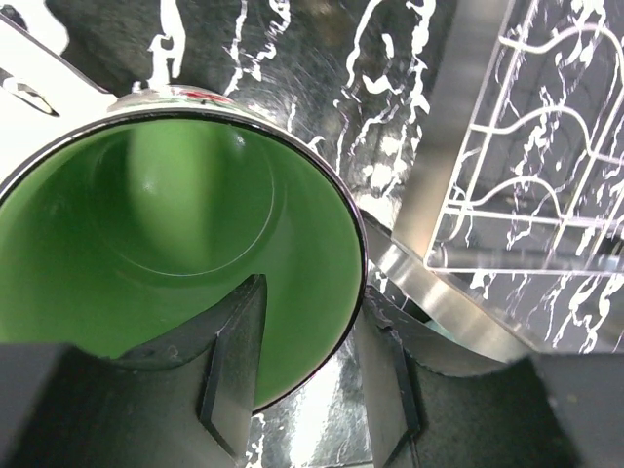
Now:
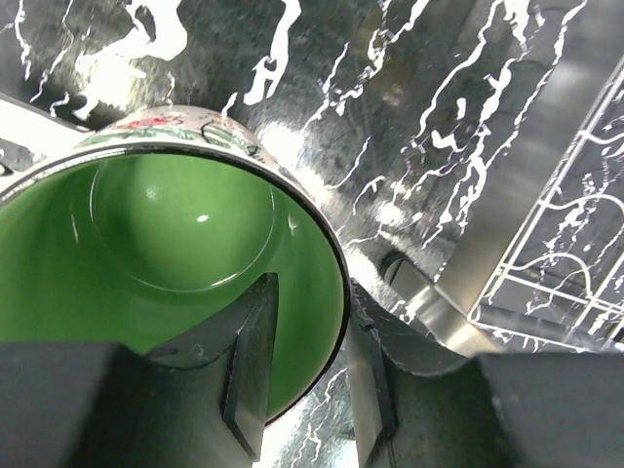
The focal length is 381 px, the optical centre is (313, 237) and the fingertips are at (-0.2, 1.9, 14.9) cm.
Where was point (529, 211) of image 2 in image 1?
[463, 139]
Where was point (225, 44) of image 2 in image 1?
[110, 29]
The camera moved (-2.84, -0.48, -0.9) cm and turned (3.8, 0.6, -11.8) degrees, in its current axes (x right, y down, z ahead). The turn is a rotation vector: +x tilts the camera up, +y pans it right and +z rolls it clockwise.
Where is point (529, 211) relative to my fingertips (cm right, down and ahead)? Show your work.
Match in image 1: (463, 139)
Lens distortion: small
Corrected for the turn = (463, 139) rotated by (-3.8, -0.6, 11.8) degrees = (471, 197)
Disparity in x = 471 − 529 = -58 px
Pixels from centre = 471 − 313 = 158 px
Depth = (focal length × move right − pixels from centre × move ahead) ÷ disparity = (381 × (-2.84) − 158 × (-0.9)) ÷ (-58) = (-1082.04 − (-142.2)) ÷ (-58) = -939.84 ÷ (-58) = 16.2 cm
Right of the camera = (x − centre x) × depth ÷ focal length = (529 − 313) × 16.2 ÷ 381 = 9.2 cm
Down from the camera = (y − centre y) × depth ÷ focal length = (211 − 237) × 16.2 ÷ 381 = -1.1 cm
From the fingertips = (right, down, depth) − fingertips = (9.2, -1.1, 16.2) − (-0.2, 1.9, 14.9) = (9.4, -3.0, 1.3) cm
Is that point where the fingertips would close? no
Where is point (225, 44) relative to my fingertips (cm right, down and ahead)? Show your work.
Match in image 1: (110, 29)
Lens distortion: small
Corrected for the turn = (110, 29) rotated by (-3.8, -0.6, 11.8) degrees = (155, 24)
Disparity in x = 155 − 225 = -70 px
Pixels from centre = 155 − 313 = -158 px
Depth = (focal length × move right − pixels from centre × move ahead) ÷ disparity = (381 × (-2.84) − (-158) × (-0.9)) ÷ (-70) = (-1082.04 − 142.2) ÷ (-70) = -1224.24 ÷ (-70) = 17.5 cm
Right of the camera = (x − centre x) × depth ÷ focal length = (225 − 313) × 17.5 ÷ 381 = -4.0 cm
Down from the camera = (y − centre y) × depth ÷ focal length = (44 − 237) × 17.5 ÷ 381 = -8.9 cm
From the fingertips = (right, down, depth) − fingertips = (-4.0, -8.9, 17.5) − (-0.2, 1.9, 14.9) = (-3.8, -10.8, 2.6) cm
Is that point where the fingertips would close? no
